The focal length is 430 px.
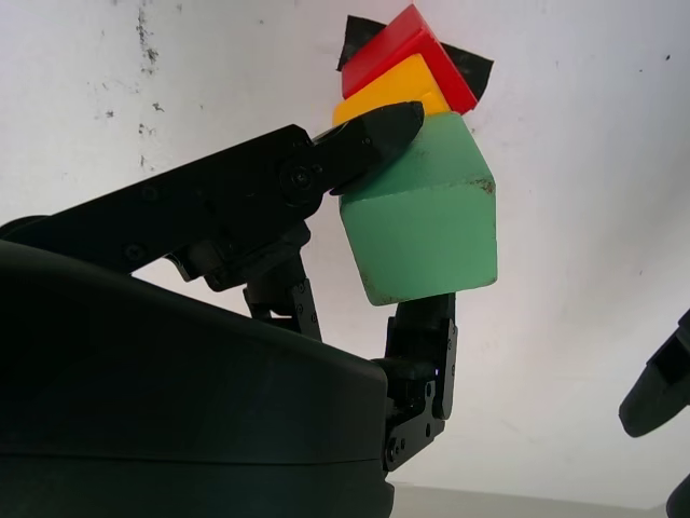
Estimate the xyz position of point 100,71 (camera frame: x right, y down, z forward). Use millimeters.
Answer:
(-143, -106, 236)

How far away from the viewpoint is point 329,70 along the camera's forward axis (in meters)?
0.238

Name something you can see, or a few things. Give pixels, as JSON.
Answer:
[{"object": "green block", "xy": [423, 220]}]

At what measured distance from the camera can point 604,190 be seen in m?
0.296

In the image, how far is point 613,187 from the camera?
0.966 ft

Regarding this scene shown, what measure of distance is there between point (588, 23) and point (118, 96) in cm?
26.6

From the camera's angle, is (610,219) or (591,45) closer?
(591,45)

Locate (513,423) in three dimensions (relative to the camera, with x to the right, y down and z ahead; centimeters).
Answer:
(20.6, 21.0, 54.3)

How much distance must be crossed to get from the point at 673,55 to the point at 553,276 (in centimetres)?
17.6

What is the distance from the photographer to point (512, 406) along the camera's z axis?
511 mm

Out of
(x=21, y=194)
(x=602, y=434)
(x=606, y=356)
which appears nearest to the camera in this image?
(x=21, y=194)

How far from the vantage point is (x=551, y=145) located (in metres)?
0.272

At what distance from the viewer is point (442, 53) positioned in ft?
0.619

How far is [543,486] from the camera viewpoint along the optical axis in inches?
27.73

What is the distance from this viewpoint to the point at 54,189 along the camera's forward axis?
286 mm

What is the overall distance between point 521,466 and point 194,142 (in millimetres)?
649

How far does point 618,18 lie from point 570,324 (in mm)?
268

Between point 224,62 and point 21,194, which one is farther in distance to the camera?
point 21,194
